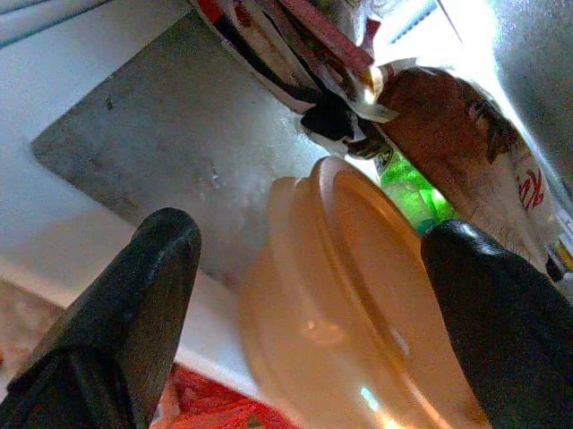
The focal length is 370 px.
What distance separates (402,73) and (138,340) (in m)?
0.275

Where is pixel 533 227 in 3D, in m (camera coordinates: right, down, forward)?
(0.212, 0.013, 0.314)

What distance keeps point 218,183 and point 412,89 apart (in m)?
0.178

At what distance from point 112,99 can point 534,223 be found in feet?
1.138

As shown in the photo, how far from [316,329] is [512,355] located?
2.51 inches

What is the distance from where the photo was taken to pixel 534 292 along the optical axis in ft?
0.213

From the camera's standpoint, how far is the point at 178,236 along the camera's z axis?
3.27 inches

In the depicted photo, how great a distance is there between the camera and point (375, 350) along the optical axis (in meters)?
0.110

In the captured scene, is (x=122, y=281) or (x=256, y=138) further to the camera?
(x=256, y=138)

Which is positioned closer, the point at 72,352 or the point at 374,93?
the point at 72,352

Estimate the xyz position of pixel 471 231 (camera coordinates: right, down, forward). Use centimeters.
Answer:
(4.4, 0.4, 8.8)

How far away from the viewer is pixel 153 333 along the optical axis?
6.7 cm

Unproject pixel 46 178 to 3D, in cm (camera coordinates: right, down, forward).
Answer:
(-7.3, -1.0, 10.8)

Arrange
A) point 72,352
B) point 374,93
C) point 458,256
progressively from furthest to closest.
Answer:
point 374,93 > point 458,256 > point 72,352

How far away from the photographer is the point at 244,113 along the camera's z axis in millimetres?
234

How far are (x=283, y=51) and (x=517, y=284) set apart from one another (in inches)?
8.76

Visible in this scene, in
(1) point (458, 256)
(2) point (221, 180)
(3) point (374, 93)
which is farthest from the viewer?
(3) point (374, 93)

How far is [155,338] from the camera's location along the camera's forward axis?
68 millimetres

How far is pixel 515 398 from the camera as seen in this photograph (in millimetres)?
65

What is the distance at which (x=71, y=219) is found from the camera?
0.349 ft

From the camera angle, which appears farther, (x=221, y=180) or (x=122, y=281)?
(x=221, y=180)

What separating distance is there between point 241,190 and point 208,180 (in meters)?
0.024

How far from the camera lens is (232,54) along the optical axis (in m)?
0.247
